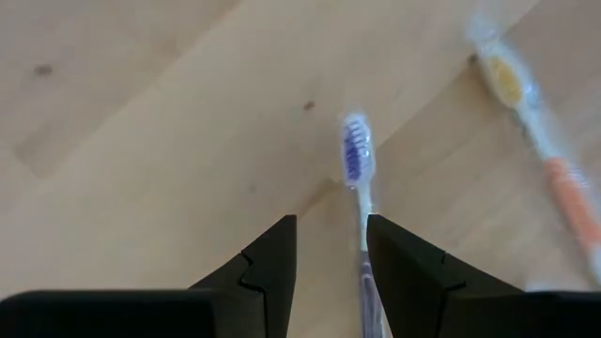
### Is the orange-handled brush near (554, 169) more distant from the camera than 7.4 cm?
Yes.

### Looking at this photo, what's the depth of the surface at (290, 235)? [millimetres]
The depth is 89 mm.

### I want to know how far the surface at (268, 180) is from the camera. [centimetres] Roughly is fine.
14 cm, roughly.

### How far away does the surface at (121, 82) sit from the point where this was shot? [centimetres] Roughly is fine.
Somewhere near 13 cm.

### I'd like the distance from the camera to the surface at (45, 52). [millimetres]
I'd say 125 mm.

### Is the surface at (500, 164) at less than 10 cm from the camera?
No.

